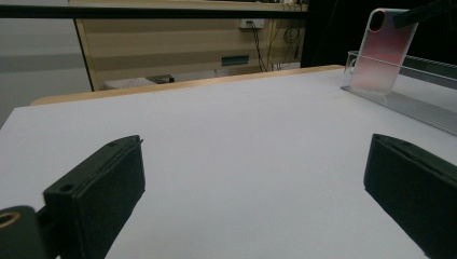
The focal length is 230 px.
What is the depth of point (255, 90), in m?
0.450
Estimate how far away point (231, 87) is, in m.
0.456
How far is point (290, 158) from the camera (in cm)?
26.4
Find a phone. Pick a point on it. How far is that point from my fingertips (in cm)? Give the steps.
Where the fingertips would meet: at (248, 145), depth: about 11.4 cm
Phone: at (386, 41), depth: about 41.5 cm
Forward = object depth - fingertip depth = 41.5 - 11.4 = 30.1 cm
Right of the fingertips: about 27.2 cm
Down from the fingertips: about -16.5 cm
Distance = sqrt(forward^2 + right^2 + down^2) = sqrt(30.1^2 + 27.2^2 + (-16.5)^2) = 43.8 cm
